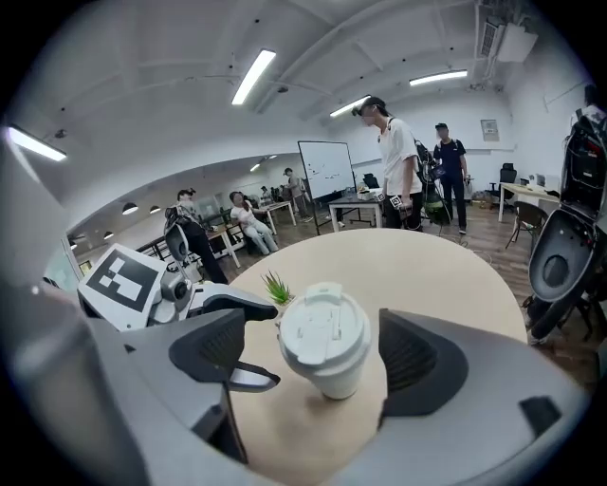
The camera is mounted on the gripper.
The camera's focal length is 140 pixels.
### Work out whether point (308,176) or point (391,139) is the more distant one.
point (308,176)

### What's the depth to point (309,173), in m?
1.95 meters

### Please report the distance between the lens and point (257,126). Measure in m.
2.85 meters

